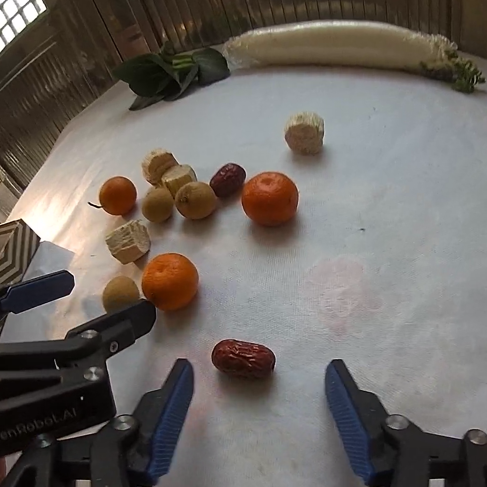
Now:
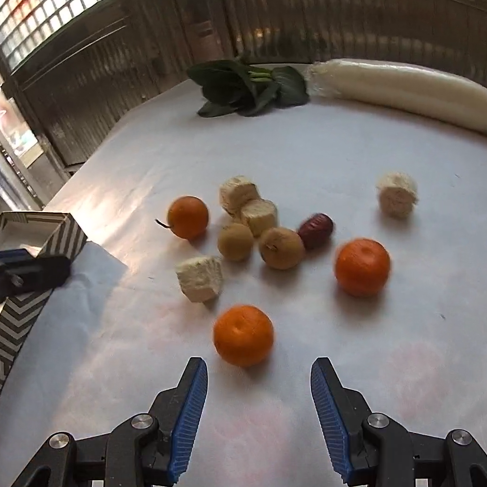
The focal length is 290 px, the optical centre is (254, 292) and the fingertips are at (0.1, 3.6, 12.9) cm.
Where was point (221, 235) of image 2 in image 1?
[143, 202]
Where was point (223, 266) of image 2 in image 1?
[149, 229]
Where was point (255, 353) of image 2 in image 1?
[181, 295]
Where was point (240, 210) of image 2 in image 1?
[161, 179]
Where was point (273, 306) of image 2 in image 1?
[194, 252]
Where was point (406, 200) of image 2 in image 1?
[312, 135]
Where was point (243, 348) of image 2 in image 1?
[166, 290]
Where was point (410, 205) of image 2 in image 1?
[318, 139]
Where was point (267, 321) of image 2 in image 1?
[189, 264]
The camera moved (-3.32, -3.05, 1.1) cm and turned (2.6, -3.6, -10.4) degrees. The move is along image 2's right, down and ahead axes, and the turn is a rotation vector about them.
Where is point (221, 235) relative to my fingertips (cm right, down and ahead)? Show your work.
Match in image 1: (143, 202)
Lens distortion: too large to triangulate
Depth by eye ~ 18.6 cm
Right of the camera = (x - centre x) * depth / focal length = (221 - 254) * 18.6 / 290 = -2.1 cm
Down from the camera = (y - centre y) * depth / focal length = (235 - 292) * 18.6 / 290 = -3.7 cm
Offset = (right, down, depth) - fingertips = (-2.1, -3.7, 18.6) - (0.1, 3.6, 12.9) = (-2.2, -7.3, 5.7) cm
Is that point where the fingertips would close? no
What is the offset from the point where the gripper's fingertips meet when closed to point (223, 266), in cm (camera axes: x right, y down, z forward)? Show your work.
Match in image 1: (149, 229)
Lens distortion: too large to triangulate
Depth by eye ~ 19.5 cm
Right of the camera = (x - centre x) * depth / focal length = (223 - 254) * 19.5 / 290 = -2.1 cm
Down from the camera = (y - centre y) * depth / focal length = (266 - 292) * 19.5 / 290 = -1.7 cm
Offset = (right, down, depth) - fingertips = (-2.1, -1.7, 19.5) - (0.1, 3.6, 12.9) = (-2.2, -5.3, 6.6) cm
Is that point where the fingertips would close? no
